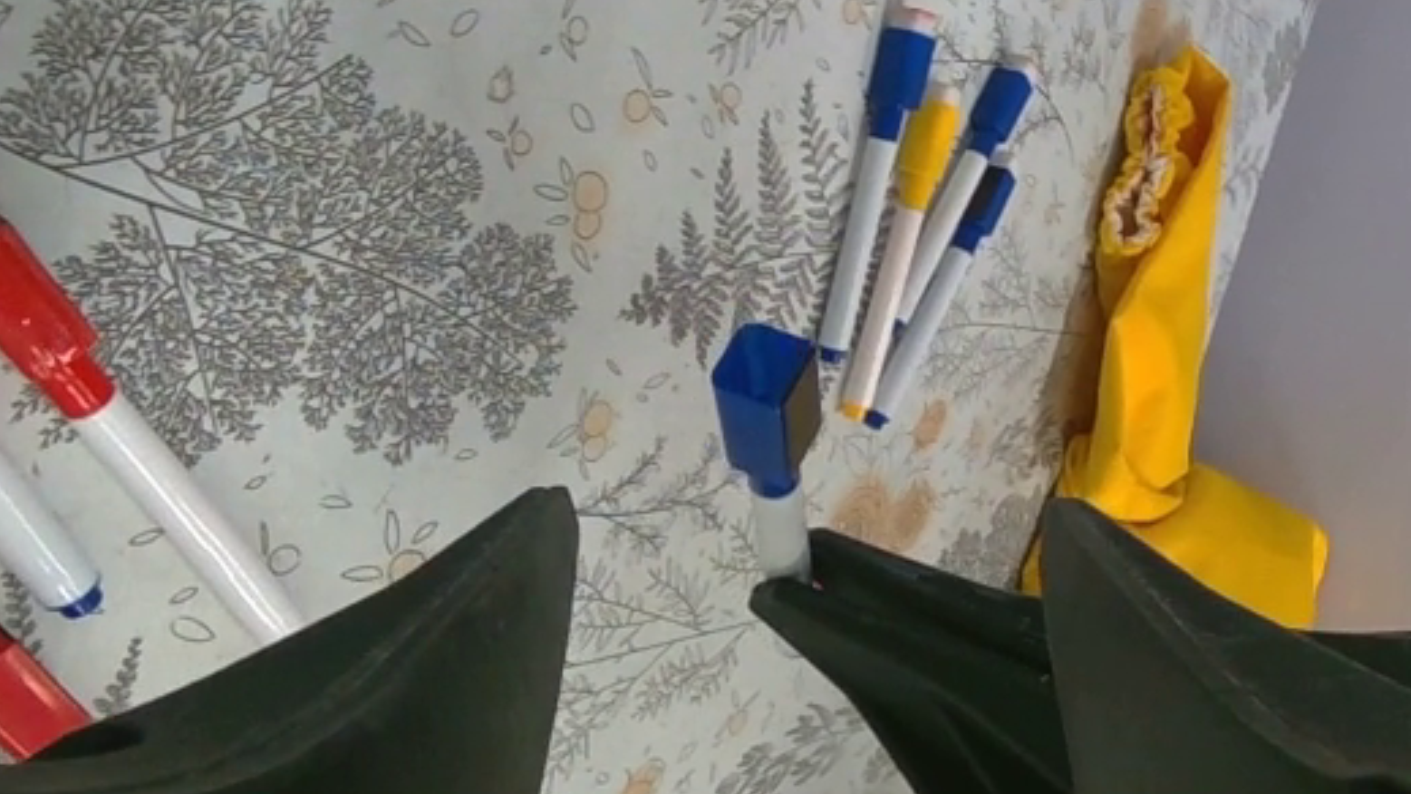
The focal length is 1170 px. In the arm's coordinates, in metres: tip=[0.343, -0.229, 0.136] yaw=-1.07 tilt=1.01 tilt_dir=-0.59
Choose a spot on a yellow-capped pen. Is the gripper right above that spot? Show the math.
Yellow-capped pen: at (922, 153)
Going straight down, the gripper lands at: (252, 288)
Error right in the picture ≈ 0.217 m
Error up in the picture ≈ -0.024 m (as if seen from straight overhead; perspective puts the point's pixel above the landing spot)
Picture right, in the arm's axes = (cos(yaw), sin(yaw)) = (cos(-1.07), sin(-1.07)) = (0.480, -0.877)
Picture up, in the arm's axes = (-sin(yaw), cos(yaw)) = (0.877, 0.480)
Move = error right × picture right + error up × picture up = 0.217 × (0.480, -0.877) + (-0.024) × (0.877, 0.480) = (0.083, -0.202) m
Goal = tip + move = (0.343, -0.229) + (0.083, -0.202) = (0.426, -0.431) m
Length of the move = √(0.083² + (-0.202)²) = 0.218 m
Lined up (within 0.02 m)? 0.218 ≥ 0.02, so no
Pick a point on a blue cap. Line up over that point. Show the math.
Blue cap: at (762, 376)
Going straight down, the gripper lands at: (252, 288)
Error right in the picture ≈ 0.017 m
Error up in the picture ≈ 0.007 m (as if seen from straight overhead; perspective puts the point's pixel below the landing spot)
Picture right, in the arm's axes = (cos(yaw), sin(yaw)) = (cos(-1.07), sin(-1.07)) = (0.480, -0.877)
Picture up, in the arm's axes = (-sin(yaw), cos(yaw)) = (0.877, 0.480)
Move = error right × picture right + error up × picture up = 0.017 × (0.480, -0.877) + 0.007 × (0.877, 0.480) = (0.014, -0.012) m
Goal = tip + move = (0.343, -0.229) + (0.014, -0.012) = (0.357, -0.241) m
Length of the move = √(0.014² + (-0.012)²) = 0.018 m
Already lined up (within 0.02 m)? 0.018 < 0.02, so yes
